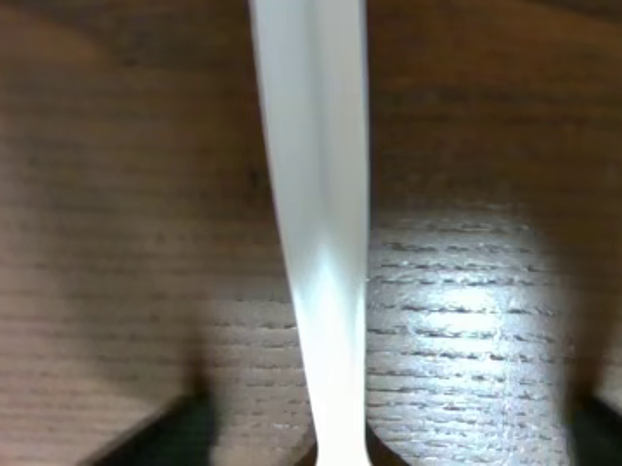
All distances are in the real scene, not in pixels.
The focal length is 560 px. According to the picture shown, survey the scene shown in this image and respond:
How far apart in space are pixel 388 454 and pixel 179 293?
0.157 feet

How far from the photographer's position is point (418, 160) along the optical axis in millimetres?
71

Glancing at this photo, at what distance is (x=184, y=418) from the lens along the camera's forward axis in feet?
0.28

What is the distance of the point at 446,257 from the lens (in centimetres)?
7.9

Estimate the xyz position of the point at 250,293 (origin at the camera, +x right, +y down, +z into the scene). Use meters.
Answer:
(-0.009, 0.009, 0.085)

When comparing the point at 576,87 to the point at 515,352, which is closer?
the point at 576,87

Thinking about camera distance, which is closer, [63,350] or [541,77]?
[541,77]

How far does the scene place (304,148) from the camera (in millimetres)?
72

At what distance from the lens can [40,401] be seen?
4.01 inches

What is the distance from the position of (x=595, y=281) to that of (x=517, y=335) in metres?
0.01

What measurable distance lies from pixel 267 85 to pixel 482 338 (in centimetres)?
5.0

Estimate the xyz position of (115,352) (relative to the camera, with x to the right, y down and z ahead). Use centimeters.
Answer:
(-3.1, 1.9, 9.4)

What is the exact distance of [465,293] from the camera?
0.267 feet

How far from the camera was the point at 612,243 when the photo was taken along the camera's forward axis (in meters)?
0.07

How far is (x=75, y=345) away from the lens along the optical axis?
0.09 meters

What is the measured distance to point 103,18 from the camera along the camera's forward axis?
67 millimetres

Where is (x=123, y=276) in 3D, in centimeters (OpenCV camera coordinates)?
(-2.7, 0.6, 8.6)

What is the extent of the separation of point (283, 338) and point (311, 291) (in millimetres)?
11

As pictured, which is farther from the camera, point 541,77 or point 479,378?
point 479,378
